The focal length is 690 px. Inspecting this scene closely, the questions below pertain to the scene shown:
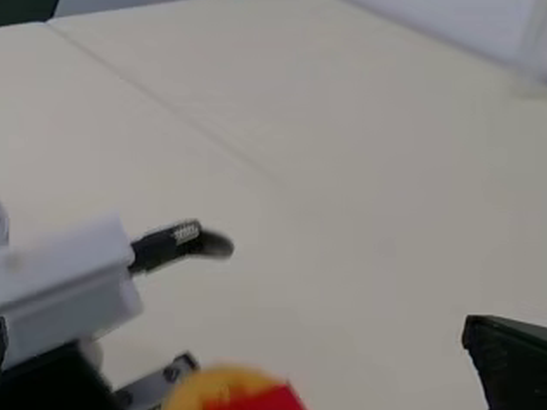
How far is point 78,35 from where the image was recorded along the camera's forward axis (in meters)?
0.716

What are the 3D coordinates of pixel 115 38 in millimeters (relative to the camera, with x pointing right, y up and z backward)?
(-167, 174, -720)

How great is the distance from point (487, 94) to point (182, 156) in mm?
345

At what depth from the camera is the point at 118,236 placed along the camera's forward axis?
0.166 meters

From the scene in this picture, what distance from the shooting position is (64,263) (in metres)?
0.157

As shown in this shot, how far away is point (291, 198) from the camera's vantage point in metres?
0.500

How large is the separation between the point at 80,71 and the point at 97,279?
0.515 m

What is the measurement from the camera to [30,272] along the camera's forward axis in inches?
6.03

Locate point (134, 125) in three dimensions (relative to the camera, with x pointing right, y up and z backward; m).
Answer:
(-0.115, 0.066, -0.560)

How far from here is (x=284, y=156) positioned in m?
0.550

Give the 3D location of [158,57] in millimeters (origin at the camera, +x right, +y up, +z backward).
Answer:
(-117, 147, -692)

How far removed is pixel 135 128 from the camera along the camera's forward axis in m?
0.555

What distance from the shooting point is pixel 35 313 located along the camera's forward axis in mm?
156

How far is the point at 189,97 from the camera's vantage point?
2.031 feet
